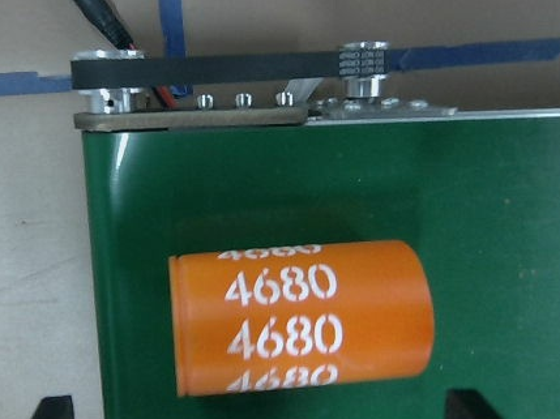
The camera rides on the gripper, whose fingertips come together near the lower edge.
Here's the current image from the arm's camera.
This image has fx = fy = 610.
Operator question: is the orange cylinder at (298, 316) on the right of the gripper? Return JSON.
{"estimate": true}
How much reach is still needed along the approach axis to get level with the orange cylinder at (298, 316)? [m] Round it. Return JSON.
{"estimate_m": 0.03}
